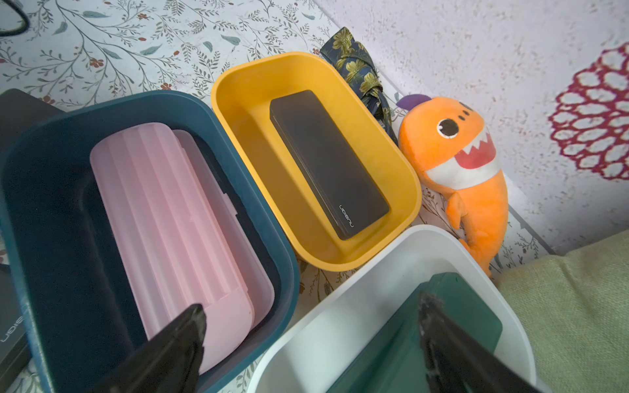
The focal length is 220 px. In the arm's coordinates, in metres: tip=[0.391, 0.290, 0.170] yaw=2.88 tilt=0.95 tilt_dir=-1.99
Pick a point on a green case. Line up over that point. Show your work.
Green case: pixel (476, 327)
Going straight down, the gripper lands at: (288, 315)
Gap right in the image: about 0.187 m
Gap up in the image: about -0.009 m
Image right, in the arm's axes = (cos(yaw), sin(yaw)) = (cos(2.88), sin(2.88)) = (-0.966, 0.259)
Image up, in the arm's axes = (-sin(yaw), cos(yaw)) = (-0.259, -0.966)
Move = gap right * image right + gap up * image up = 0.187 * (-0.966, 0.259) + (-0.009) * (-0.259, -0.966) = (-0.178, 0.057) m
Goal = tip + move = (0.391, 0.290) + (-0.178, 0.057) = (0.213, 0.347) m
Distance to move = sqrt((-0.178)^2 + 0.057^2) = 0.187 m
Lined up to begin with (within 0.02 m)? 0.187 >= 0.02, so no
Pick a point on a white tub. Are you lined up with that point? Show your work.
White tub: pixel (356, 299)
Going straight down, the gripper lands at: (288, 315)
Gap right in the image: about 0.084 m
Gap up in the image: about 0.014 m
Image right, in the arm's axes = (cos(yaw), sin(yaw)) = (cos(2.88), sin(2.88)) = (-0.966, 0.259)
Image up, in the arm's axes = (-sin(yaw), cos(yaw)) = (-0.259, -0.966)
Move = gap right * image right + gap up * image up = 0.084 * (-0.966, 0.259) + 0.014 * (-0.259, -0.966) = (-0.085, 0.008) m
Goal = tip + move = (0.391, 0.290) + (-0.085, 0.008) = (0.306, 0.298) m
Distance to move = sqrt((-0.085)^2 + 0.008^2) = 0.085 m
Lined up (within 0.02 m)? 0.085 >= 0.02, so no
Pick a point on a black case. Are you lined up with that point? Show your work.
Black case: pixel (326, 163)
Going straight down, the gripper lands at: (288, 315)
Gap right in the image: about 0.043 m
Gap up in the image: about 0.157 m
Image right, in the arm's axes = (cos(yaw), sin(yaw)) = (cos(2.88), sin(2.88)) = (-0.966, 0.259)
Image up, in the arm's axes = (-sin(yaw), cos(yaw)) = (-0.259, -0.966)
Move = gap right * image right + gap up * image up = 0.043 * (-0.966, 0.259) + 0.157 * (-0.259, -0.966) = (-0.082, -0.141) m
Goal = tip + move = (0.391, 0.290) + (-0.082, -0.141) = (0.309, 0.149) m
Distance to move = sqrt((-0.082)^2 + (-0.141)^2) = 0.163 m
Lined up (within 0.02 m)? 0.163 >= 0.02, so no
